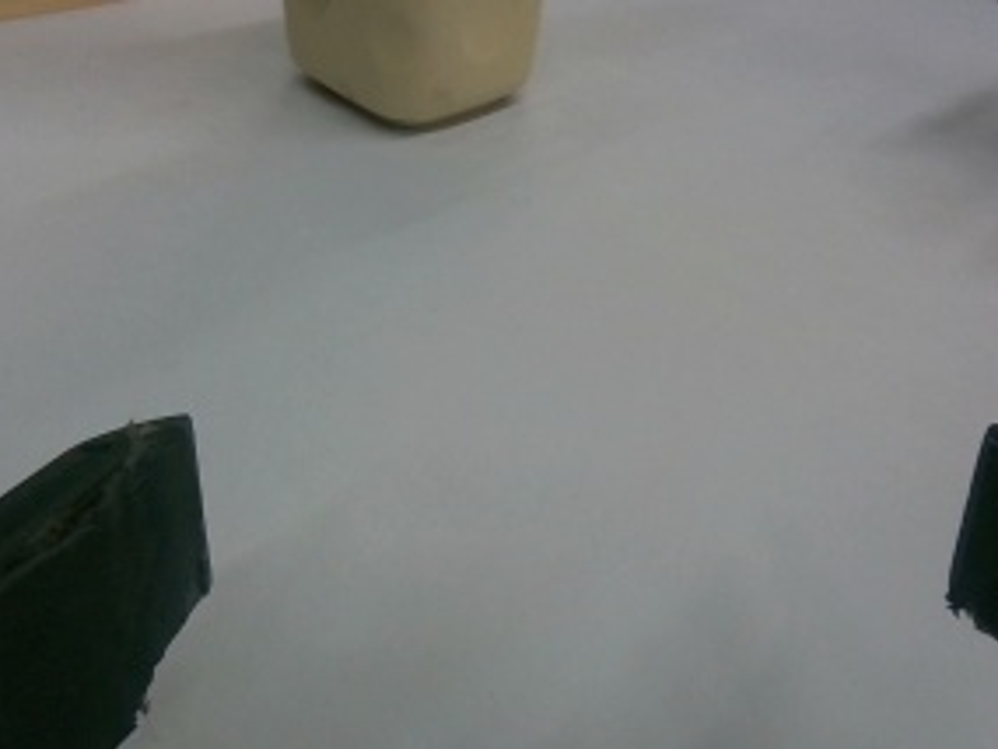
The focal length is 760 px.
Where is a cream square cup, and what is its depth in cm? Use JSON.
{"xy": [421, 61], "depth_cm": 27.2}
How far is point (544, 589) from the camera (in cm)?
16.0
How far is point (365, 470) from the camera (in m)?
0.177
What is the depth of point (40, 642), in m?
0.062
